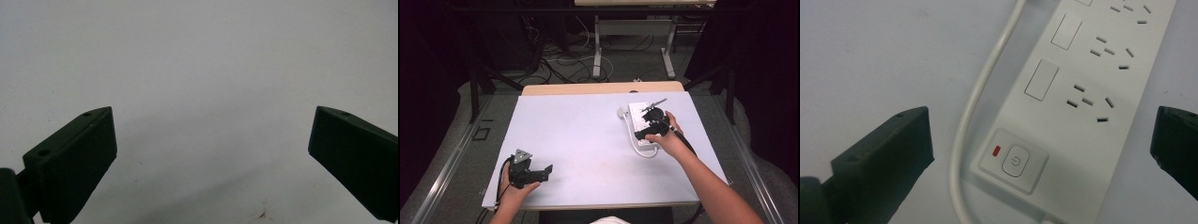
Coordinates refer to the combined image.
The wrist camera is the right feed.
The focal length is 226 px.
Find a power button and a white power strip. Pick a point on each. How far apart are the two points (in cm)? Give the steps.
Power button: at (1015, 163), depth ≈ 14.0 cm
White power strip: at (1090, 84), depth ≈ 15.9 cm
Difference across the image ≈ 7.3 cm
Depth difference = 15.9 - 14.0 = 1.9 cm
Straight-line distance = sqrt(difference across the image^2 + depth difference^2) = sqrt(7.3^2 + 1.9^2) = 7.5 cm
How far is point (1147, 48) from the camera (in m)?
0.169
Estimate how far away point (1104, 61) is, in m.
0.164
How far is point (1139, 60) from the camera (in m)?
0.166
